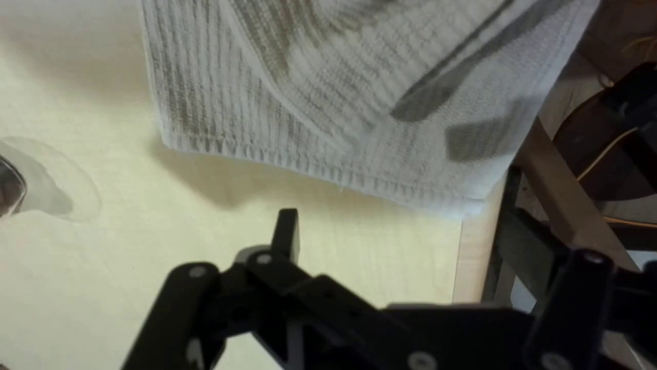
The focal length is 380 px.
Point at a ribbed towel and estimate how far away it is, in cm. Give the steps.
Position in the image: (205, 97)
Edge pixels: (158, 107), (540, 107)
Span in the image = 540 − 158 = 382 px
True span ≈ 22.5 cm
Distance = focal length × true span / span in the image = 380 × 22.5 / 382 = 22.4 cm
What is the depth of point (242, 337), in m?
0.431
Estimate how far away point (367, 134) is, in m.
0.228
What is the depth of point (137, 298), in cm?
41.7
